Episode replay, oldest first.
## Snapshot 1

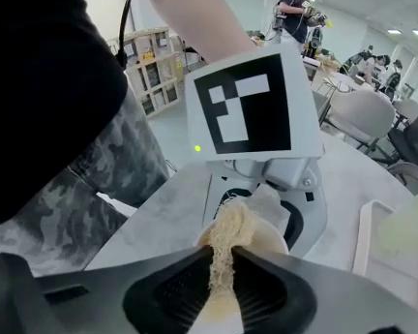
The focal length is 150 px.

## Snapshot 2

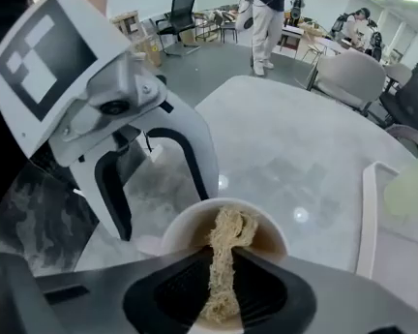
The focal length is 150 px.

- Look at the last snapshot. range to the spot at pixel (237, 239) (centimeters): 10.5
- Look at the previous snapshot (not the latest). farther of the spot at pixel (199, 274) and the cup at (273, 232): cup at (273, 232)
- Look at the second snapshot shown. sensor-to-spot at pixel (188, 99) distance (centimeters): 137.5
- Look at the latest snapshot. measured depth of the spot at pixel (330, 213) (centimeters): 16.1
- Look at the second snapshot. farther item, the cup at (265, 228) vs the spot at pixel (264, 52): spot at pixel (264, 52)
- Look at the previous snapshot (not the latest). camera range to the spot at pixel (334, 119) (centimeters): 81.8
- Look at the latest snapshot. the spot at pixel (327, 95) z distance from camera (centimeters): 78.1
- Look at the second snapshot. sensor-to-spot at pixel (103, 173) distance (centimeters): 11.5
